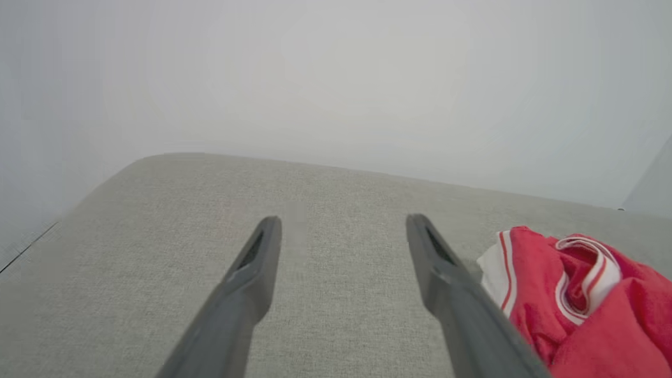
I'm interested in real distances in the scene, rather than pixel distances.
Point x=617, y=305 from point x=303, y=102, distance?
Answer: 515 millimeters
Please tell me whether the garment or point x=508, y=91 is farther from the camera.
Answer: point x=508, y=91
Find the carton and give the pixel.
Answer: not visible
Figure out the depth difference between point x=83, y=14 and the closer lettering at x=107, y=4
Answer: no lettering in this image
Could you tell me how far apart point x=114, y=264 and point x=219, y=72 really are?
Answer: 379 millimeters
